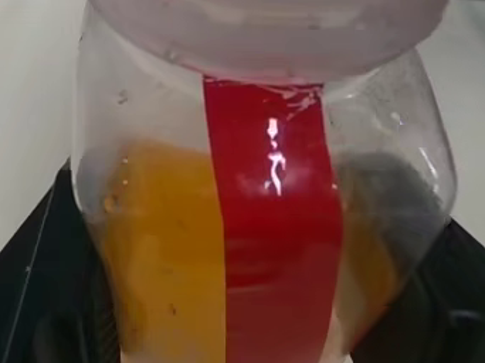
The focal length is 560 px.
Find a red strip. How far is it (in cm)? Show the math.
Pixel: (275, 329)
Endpoints: (225, 260), (339, 257)
Size in pixels = sqrt((339 - 225)^2 + (260 - 257)^2) = 114 px
Actual size ≈ 1.2 cm
Distance from the camera = focal length * actual size / size in pixels = 560 * 1.2 / 114 = 5.9 cm
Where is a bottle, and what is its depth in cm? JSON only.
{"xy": [263, 268], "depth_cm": 5.9}
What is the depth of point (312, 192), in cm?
5.8
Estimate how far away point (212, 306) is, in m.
0.062
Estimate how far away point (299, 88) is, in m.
0.061
